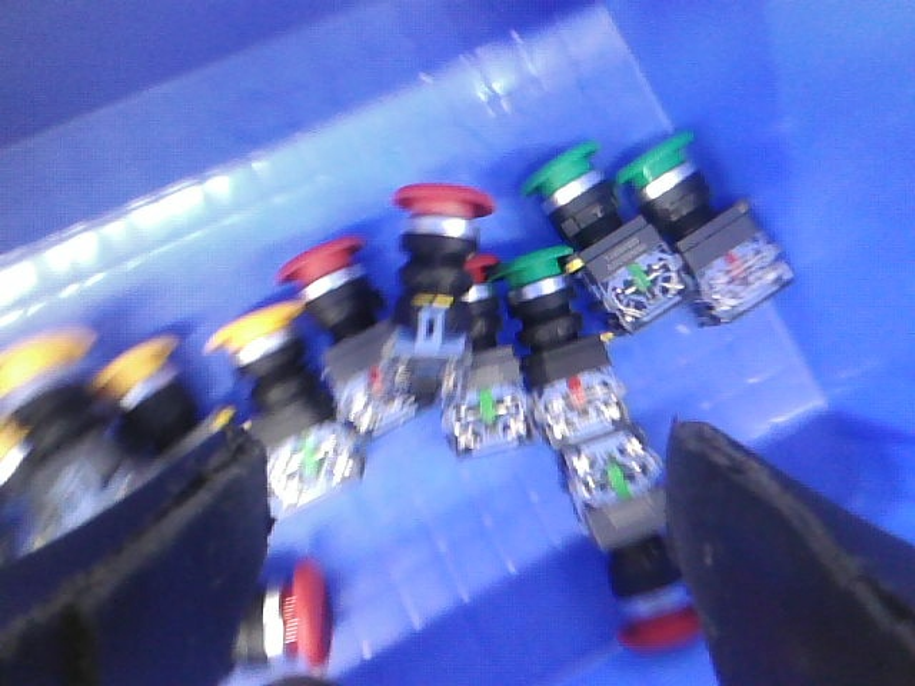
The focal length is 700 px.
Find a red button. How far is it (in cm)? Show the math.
Position in the image: (421, 199)
Endpoints: (393, 196), (493, 204)
Size in pixels = √((493 - 393)² + (204 - 196)²) = 100 px
Actual size ≈ 3.6 cm
Distance from the camera = focal length × actual size / size in pixels = 700 × 3.6 / 100 = 25.2 cm
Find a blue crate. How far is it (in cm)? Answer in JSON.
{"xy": [262, 129], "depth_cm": 30.7}
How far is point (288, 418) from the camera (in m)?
0.266
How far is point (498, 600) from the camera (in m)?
0.287
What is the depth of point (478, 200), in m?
0.247
